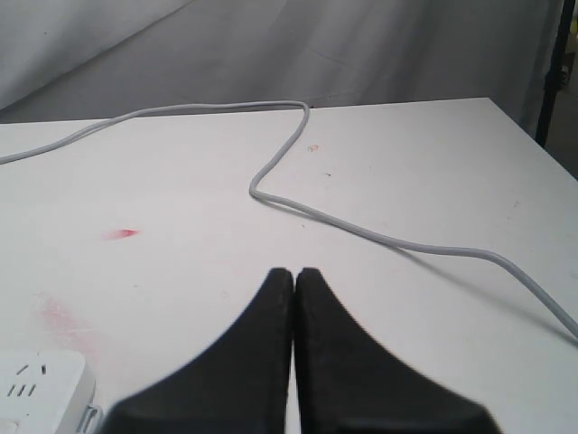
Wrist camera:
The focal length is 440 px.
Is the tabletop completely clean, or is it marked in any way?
The tabletop is marked with several reddish stains or smudges.

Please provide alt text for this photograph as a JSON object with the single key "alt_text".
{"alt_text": "A grey cable winds across a white tabletop, with a dark gripper at the bottom of the frame and part of a white object in the lower left corner."}

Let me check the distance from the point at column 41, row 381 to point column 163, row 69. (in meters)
0.727 meters

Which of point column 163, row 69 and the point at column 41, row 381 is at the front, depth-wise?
The point at column 41, row 381

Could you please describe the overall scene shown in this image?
The image shows a white table in front of a grey backdrop, viewed from just behind a dark, pointed gripper. A grey cable bends its way across the table, and part of a white object with rounded edges is visible in the lower left corner. The rest of the tabletop is largely bare.

